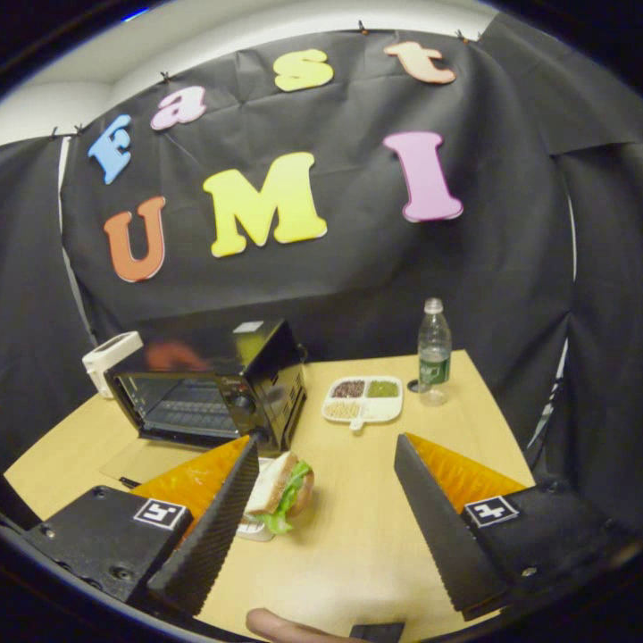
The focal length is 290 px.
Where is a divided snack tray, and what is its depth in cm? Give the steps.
Location: (363, 398)
Edges: (322, 405), (403, 401)
Size in the image = √((403 - 322)² + (405 - 401)²) = 81 px
True size ≈ 17.1 cm
Depth = focal length × true size / size in the image = 290 × 17.1 / 81 = 61.2 cm
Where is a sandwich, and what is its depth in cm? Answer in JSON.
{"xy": [278, 493], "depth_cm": 25.6}
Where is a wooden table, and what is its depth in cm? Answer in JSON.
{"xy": [364, 536], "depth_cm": 27.6}
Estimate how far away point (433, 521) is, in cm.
7.8
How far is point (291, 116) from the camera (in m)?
0.638
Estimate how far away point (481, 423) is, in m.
0.451
